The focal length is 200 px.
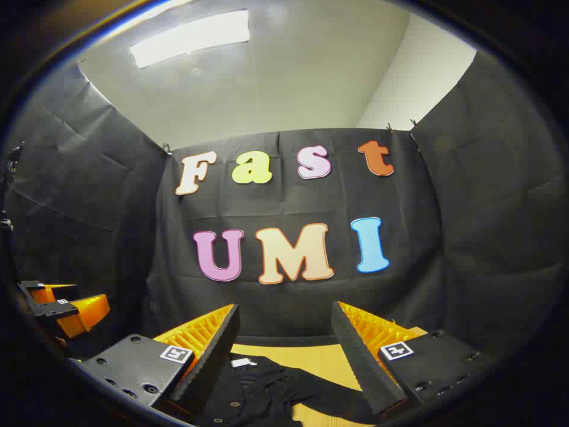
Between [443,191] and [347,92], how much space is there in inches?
70.50

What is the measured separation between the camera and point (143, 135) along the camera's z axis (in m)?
0.939

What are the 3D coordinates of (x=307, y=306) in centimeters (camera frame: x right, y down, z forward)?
(11.0, 47.2, 79.9)

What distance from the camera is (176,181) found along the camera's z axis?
107.6 centimetres

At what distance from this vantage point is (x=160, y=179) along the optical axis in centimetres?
110.4

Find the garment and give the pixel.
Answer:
(254,387)

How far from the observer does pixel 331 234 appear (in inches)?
35.25

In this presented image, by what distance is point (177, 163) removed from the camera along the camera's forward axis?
3.675 feet

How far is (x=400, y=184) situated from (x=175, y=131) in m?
2.460

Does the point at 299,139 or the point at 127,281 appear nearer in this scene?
the point at 127,281

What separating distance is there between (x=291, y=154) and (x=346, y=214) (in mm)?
497

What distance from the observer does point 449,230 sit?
756 millimetres

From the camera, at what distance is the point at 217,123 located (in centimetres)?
208.0

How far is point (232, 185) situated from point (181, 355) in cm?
105.0

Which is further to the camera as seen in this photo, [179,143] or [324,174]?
[179,143]

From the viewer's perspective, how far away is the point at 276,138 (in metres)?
1.149

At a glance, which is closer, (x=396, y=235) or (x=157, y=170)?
(x=396, y=235)

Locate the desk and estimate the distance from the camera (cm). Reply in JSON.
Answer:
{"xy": [320, 357], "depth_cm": 53.5}

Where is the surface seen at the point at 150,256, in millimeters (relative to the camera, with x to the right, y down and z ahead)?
(-769, 259, 913)
